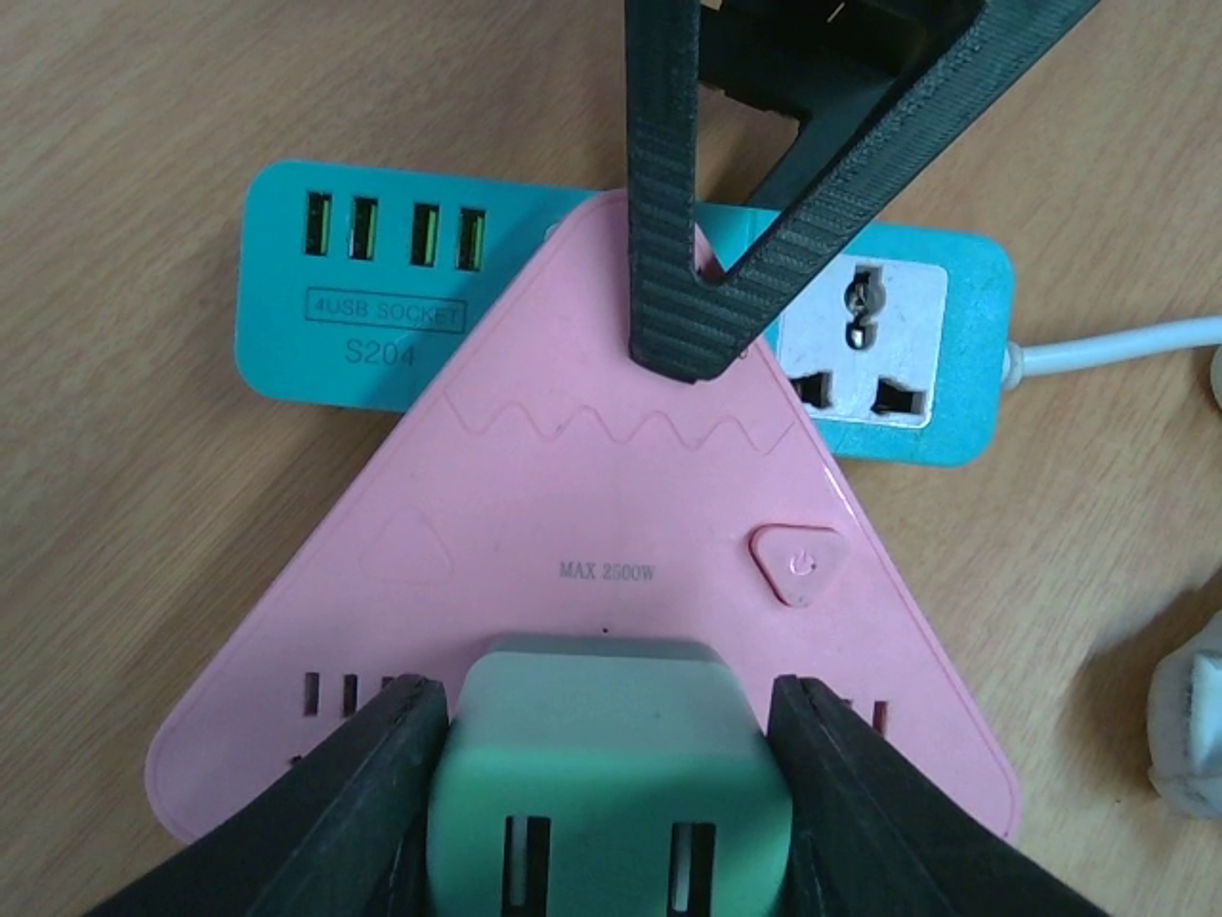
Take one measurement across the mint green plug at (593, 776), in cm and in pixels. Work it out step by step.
True size ≈ 3.2 cm
Endpoints: (436, 776), (781, 776)
Size in pixels = 781 - 436 = 345 px
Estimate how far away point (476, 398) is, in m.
0.120
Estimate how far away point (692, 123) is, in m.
0.105
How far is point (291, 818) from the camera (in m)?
0.061
